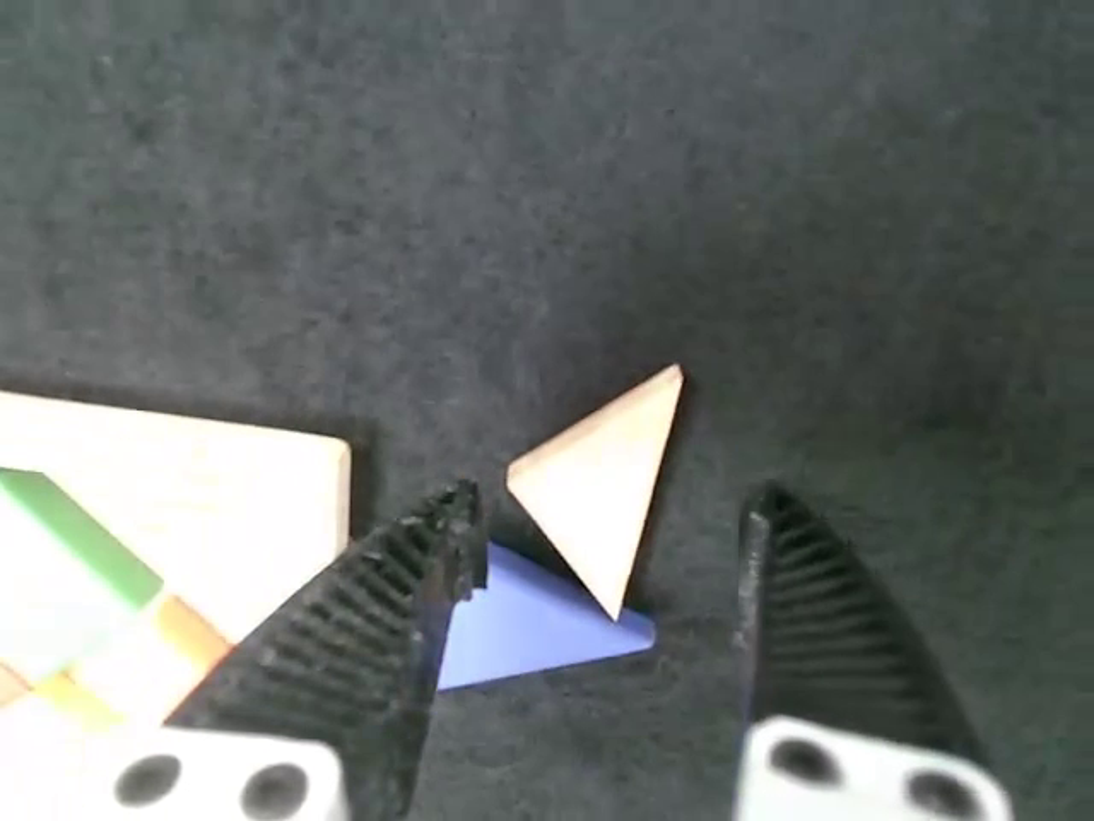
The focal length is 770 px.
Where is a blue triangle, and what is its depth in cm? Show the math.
Position in the image: (522, 625)
Opposite edges: (527, 560), (548, 667)
Apparent size = sqrt((548 - 527)^2 + (667 - 560)^2) = 109 px
Real size: about 2.2 cm
Depth = focal length * real size / apparent size = 770 * 2.2 / 109 = 15.5 cm
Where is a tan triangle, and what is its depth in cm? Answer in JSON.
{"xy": [587, 483], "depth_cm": 13.4}
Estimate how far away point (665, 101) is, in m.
0.114
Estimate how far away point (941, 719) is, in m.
0.082
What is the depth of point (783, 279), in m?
0.125
